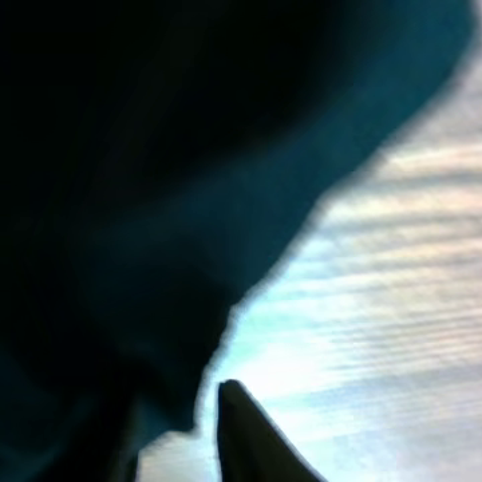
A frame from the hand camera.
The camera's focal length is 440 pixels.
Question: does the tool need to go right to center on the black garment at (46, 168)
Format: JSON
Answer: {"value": false}

